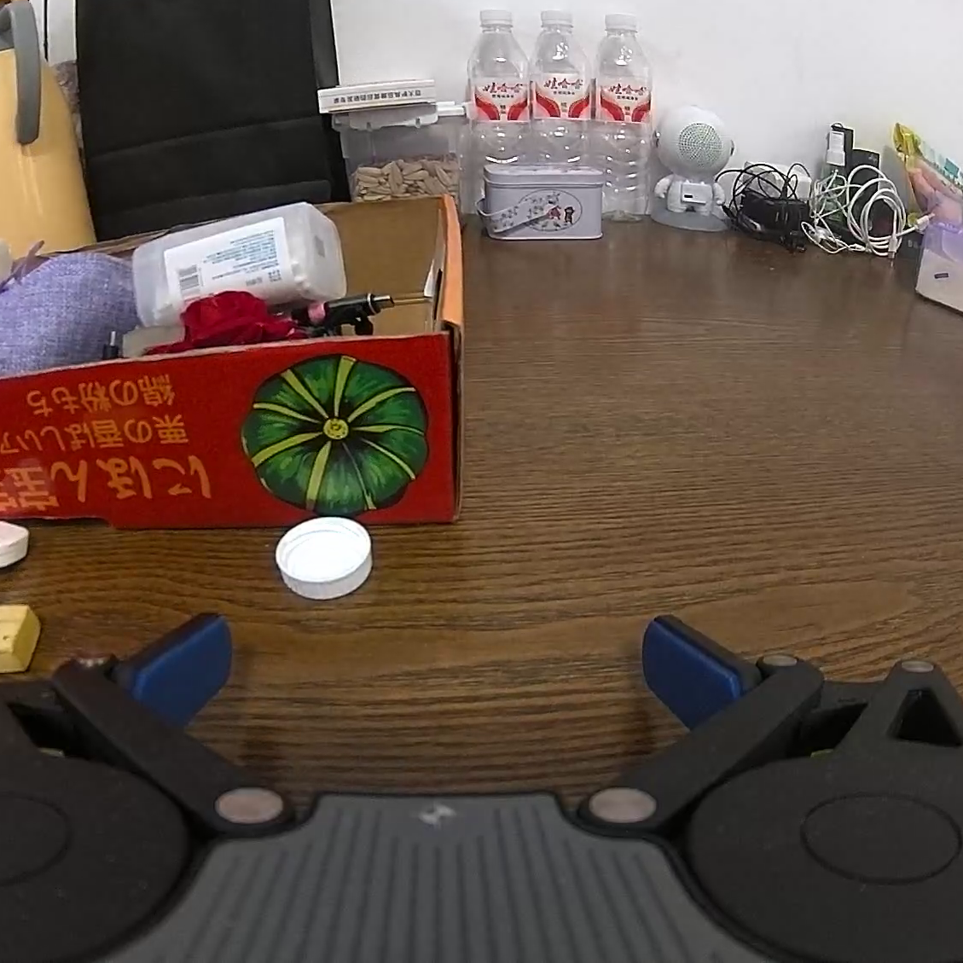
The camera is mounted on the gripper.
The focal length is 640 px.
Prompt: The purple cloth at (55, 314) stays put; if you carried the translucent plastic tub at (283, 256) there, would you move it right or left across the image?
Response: left

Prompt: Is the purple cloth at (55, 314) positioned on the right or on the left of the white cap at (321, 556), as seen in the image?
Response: left

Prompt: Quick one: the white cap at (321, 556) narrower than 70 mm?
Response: yes

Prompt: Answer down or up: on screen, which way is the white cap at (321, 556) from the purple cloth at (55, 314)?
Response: down

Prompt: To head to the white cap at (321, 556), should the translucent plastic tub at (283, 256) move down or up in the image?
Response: down

